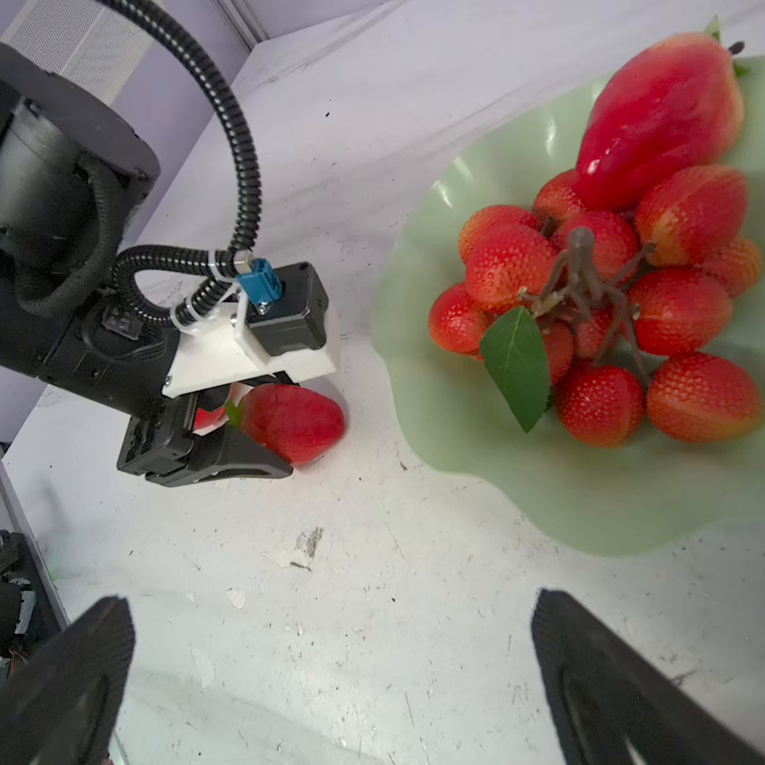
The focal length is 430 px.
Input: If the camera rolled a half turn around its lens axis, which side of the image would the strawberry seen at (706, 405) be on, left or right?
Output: left
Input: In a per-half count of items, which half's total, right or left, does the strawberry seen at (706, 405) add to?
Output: right
